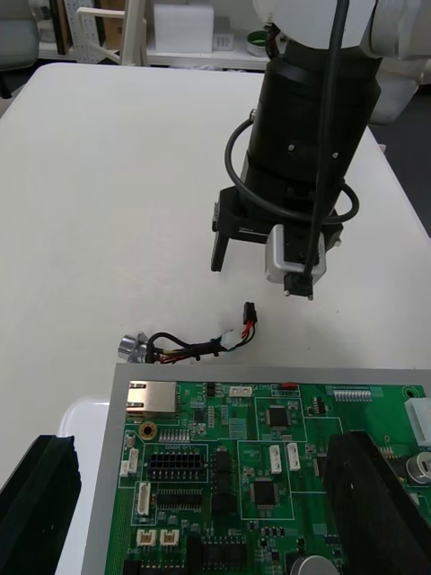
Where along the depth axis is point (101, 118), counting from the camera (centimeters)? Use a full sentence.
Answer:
Measured from the camera, point (101, 118) is 66.9 centimetres away.
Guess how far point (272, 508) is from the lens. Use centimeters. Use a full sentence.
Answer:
The distance from the camera to point (272, 508) is 16.4 centimetres.
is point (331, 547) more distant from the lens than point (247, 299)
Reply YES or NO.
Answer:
NO
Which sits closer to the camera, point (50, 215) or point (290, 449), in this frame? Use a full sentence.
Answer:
Comparing point (50, 215) with point (290, 449), the nearer to the camera is point (290, 449).
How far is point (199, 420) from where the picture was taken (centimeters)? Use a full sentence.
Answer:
The distance from the camera to point (199, 420) is 18.5 centimetres.
